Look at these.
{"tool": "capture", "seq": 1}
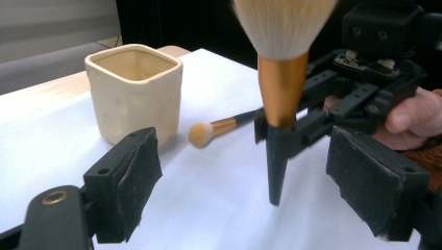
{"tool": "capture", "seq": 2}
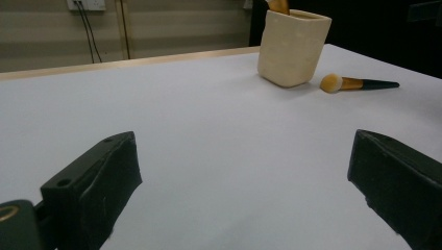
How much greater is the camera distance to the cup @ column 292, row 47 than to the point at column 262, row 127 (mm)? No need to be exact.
by 57 millimeters
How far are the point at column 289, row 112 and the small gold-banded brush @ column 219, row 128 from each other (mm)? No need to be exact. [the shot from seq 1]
About 197 millimeters, straight-line.
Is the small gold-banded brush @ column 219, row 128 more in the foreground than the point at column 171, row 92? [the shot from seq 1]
nope
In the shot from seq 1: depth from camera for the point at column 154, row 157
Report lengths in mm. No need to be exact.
Its depth is about 93 millimeters.
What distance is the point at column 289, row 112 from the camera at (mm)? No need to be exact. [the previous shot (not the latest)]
Looks like 138 millimeters.
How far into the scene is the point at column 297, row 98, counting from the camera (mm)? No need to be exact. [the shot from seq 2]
Looks like 353 millimeters.
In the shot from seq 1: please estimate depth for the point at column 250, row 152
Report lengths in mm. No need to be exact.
About 323 millimeters.
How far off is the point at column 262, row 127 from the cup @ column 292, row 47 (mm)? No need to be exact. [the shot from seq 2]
Roughly 144 millimeters.
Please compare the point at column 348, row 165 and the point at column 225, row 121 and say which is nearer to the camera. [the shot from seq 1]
It looks like the point at column 348, row 165 is nearer.
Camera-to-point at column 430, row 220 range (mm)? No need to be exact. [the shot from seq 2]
That's 62 millimeters.
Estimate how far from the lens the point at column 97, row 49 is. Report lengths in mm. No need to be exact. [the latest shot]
It's roughly 1307 millimeters from the lens.
